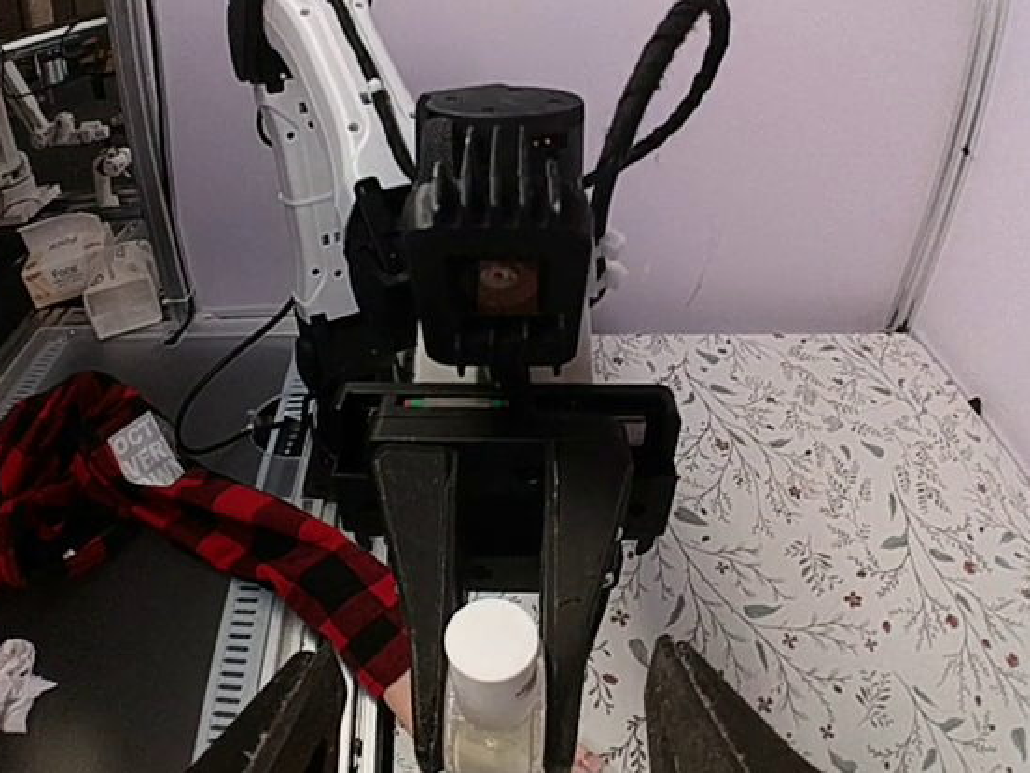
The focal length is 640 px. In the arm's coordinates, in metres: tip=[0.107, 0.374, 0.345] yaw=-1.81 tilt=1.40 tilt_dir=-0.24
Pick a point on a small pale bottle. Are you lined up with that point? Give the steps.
Small pale bottle: pixel (493, 721)
Spot straight below the gripper: (490, 678)
Error right in the picture ~ 0.001 m
Error up in the picture ~ 0.000 m
Picture right, in the arm's axes = (cos(yaw), sin(yaw)) = (cos(-1.81), sin(-1.81)) = (-0.237, -0.972)
Picture up, in the arm's axes = (-sin(yaw), cos(yaw)) = (0.972, -0.237)
Move = error right * picture right + error up * picture up = 0.001 * (-0.237, -0.972) + 0.000 * (0.972, -0.237) = (0.000, -0.001) m
Target = tip + move = (0.107, 0.374) + (0.000, -0.001) = (0.107, 0.373) m
Length of the move = sqrt(0.000**2 + (-0.001)**2) = 0.001 m
Lined up (within 0.02 m)? 0.001 < 0.02, so yes
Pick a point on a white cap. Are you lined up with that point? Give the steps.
White cap: pixel (493, 646)
Spot straight below the gripper: (490, 678)
Error right in the picture ~ 0.000 m
Error up in the picture ~ 0.004 m
Picture right, in the arm's axes = (cos(yaw), sin(yaw)) = (cos(-1.81), sin(-1.81)) = (-0.237, -0.972)
Picture up, in the arm's axes = (-sin(yaw), cos(yaw)) = (0.972, -0.237)
Move = error right * picture right + error up * picture up = 0.000 * (-0.237, -0.972) + 0.004 * (0.972, -0.237) = (0.004, -0.001) m
Target = tip + move = (0.107, 0.374) + (0.004, -0.001) = (0.111, 0.373) m
Length of the move = sqrt(0.004**2 + (-0.001)**2) = 0.004 m
Lined up (within 0.02 m)? 0.004 < 0.02, so yes
